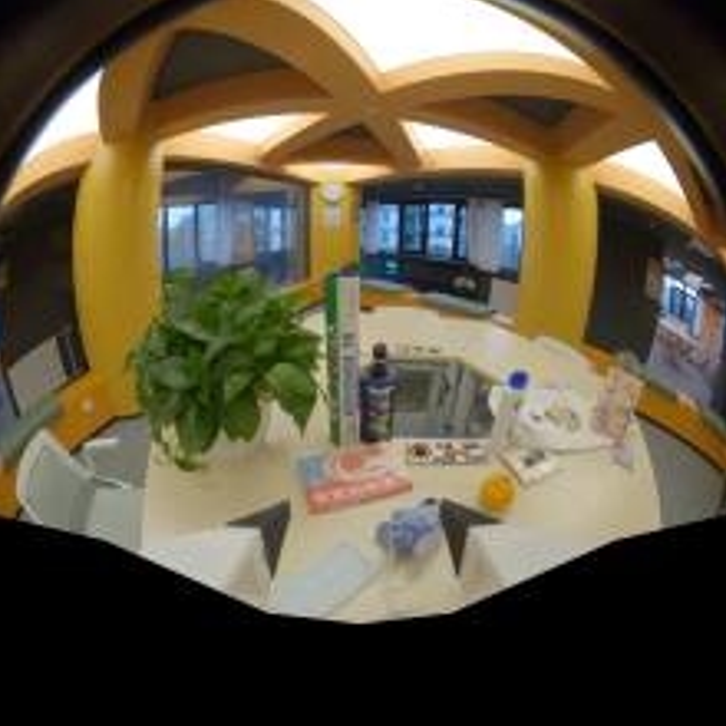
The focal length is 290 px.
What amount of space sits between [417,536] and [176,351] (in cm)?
48.3

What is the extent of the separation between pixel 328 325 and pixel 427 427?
98.1cm

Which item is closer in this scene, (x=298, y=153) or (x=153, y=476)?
(x=153, y=476)

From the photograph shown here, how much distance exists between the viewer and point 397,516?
1.366 feet

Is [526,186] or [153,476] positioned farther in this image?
[526,186]

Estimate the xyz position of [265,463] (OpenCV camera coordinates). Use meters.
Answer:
(-0.219, 0.227, 0.596)

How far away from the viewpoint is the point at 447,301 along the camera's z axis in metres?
3.515

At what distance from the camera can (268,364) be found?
1.539 feet

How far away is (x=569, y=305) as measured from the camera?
2366 millimetres

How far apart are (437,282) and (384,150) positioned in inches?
112.56

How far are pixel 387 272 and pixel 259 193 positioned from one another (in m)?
3.451

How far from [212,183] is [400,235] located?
4.126m

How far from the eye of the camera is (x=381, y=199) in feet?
18.461

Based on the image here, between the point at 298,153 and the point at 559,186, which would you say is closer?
the point at 559,186

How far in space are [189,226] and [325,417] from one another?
10.797ft

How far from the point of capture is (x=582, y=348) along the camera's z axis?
249.6cm

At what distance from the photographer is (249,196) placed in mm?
3369

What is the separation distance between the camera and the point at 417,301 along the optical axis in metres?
3.826

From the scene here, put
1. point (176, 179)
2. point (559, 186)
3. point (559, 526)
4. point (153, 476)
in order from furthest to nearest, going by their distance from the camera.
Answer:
point (176, 179) → point (559, 186) → point (153, 476) → point (559, 526)

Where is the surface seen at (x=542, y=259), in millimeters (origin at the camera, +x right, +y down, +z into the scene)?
(1874, -1085, 2431)

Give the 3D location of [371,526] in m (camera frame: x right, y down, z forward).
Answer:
(0.016, 0.295, 0.462)

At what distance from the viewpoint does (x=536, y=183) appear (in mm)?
2138

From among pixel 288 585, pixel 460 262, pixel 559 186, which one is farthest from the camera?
pixel 460 262
